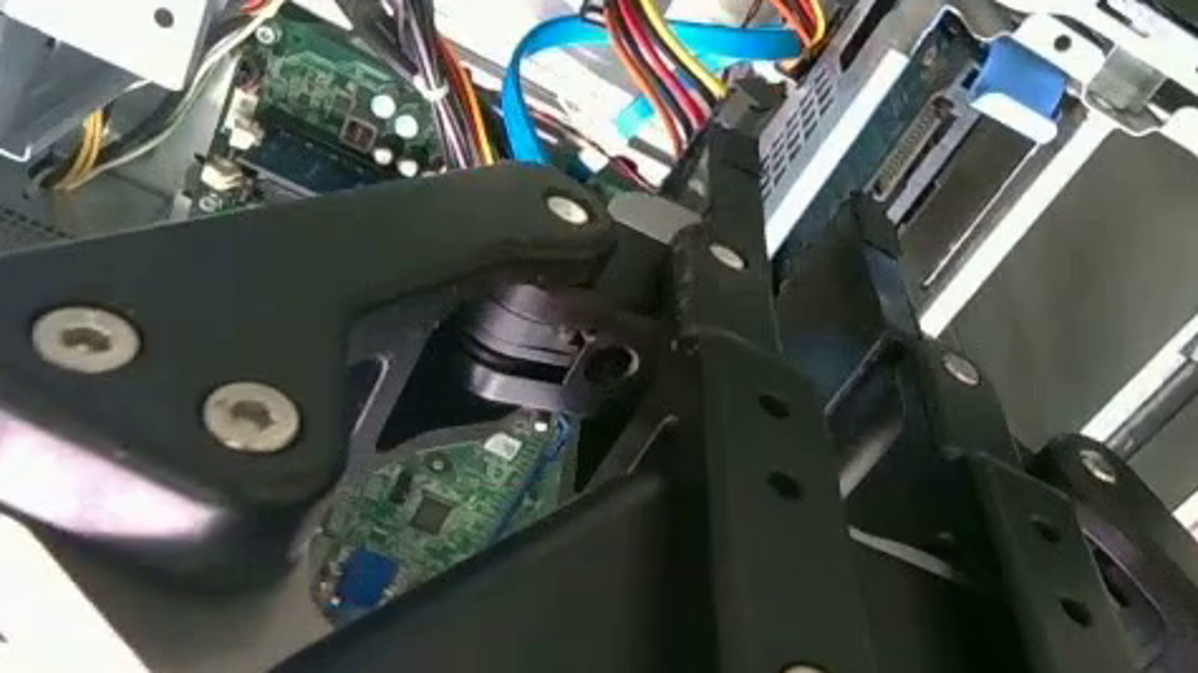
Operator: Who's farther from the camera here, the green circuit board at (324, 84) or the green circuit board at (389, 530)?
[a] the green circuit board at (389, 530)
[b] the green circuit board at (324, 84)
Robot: [a]
